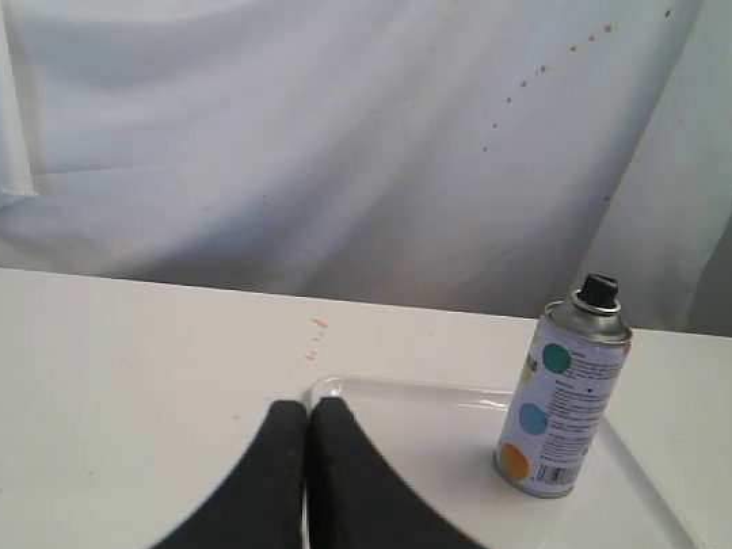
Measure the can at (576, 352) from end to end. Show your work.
Actual size ≈ 17.1 cm
Opposite edges: (521, 489), (607, 278)
Size in pixels = √((607 - 521)² + (489 - 278)²) = 228 px
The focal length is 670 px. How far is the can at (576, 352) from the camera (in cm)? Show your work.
Distance from the camera = focal length · actual size / size in pixels = 670 · 17.1 / 228 = 50.3 cm
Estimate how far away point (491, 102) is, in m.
0.871
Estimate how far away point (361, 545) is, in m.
0.071
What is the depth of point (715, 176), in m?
0.838
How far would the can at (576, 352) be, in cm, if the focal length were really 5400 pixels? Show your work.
Distance from the camera = focal length · actual size / size in pixels = 5400 · 17.1 / 228 = 405.0 cm
